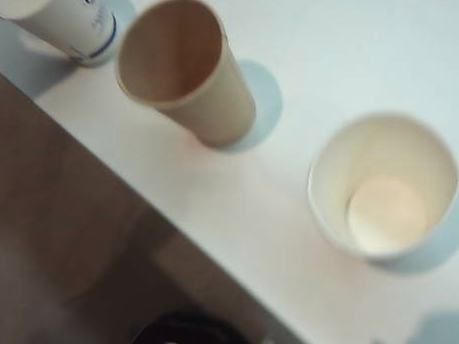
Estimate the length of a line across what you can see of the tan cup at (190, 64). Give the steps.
Actual span ~ 10.0 cm
Edges: (130, 27), (254, 104)
Apparent span = sqrt((254 - 130)**2 + (104 - 27)**2) = 146 px
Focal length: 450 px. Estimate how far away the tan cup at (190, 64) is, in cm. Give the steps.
Distance = focal length * actual span / apparent span = 450 * 10.0 / 146 = 30.8 cm
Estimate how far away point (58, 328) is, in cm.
119.3
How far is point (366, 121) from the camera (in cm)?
24.5
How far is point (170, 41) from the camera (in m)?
0.318
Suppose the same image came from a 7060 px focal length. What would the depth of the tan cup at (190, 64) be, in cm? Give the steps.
Distance = focal length * actual span / apparent span = 7060 * 10.0 / 146 = 483.6 cm
